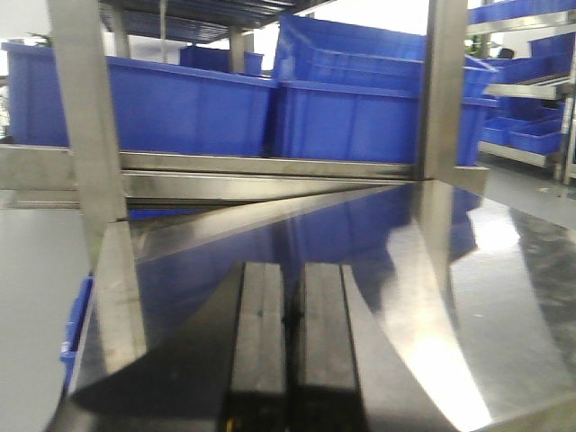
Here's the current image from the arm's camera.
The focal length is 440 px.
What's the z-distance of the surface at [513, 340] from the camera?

Approximately 373 mm

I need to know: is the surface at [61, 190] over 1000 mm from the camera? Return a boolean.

False

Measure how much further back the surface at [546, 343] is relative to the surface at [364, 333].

Approximately 280 mm

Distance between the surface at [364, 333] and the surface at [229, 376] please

Approximately 29 mm

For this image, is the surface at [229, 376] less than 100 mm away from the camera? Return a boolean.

True

